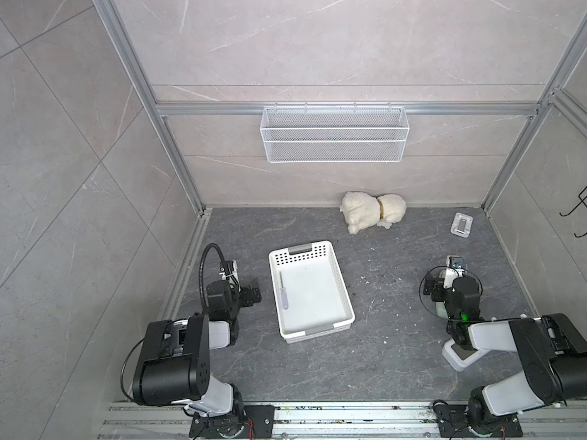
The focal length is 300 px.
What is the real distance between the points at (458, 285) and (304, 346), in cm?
45.9
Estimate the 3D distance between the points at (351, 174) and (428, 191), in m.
0.327
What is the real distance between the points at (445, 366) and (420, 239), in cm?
45.3
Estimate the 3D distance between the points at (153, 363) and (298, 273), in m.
0.596
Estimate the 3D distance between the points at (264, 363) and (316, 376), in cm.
15.0
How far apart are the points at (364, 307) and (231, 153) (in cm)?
70.9
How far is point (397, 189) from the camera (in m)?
1.219
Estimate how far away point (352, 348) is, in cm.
87.2
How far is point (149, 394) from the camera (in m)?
0.437
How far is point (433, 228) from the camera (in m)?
1.165
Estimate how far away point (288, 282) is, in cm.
101.3
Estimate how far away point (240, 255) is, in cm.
108.6
